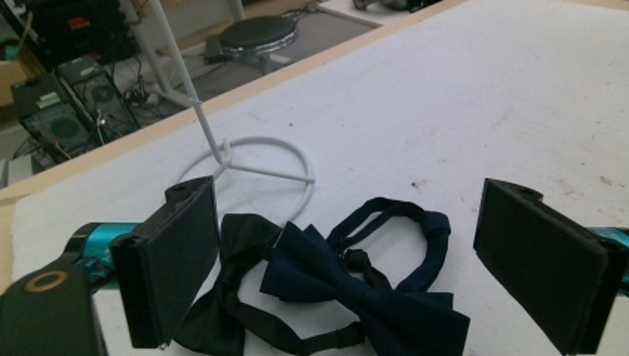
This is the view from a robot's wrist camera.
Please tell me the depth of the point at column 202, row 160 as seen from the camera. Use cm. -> 33.1cm
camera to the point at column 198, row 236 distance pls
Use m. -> 0.083m
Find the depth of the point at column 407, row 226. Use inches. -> 9.6in
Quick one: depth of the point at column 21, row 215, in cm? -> 30.5cm
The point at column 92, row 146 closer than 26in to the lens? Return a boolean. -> False
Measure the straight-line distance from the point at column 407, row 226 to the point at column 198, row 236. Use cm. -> 19.1cm
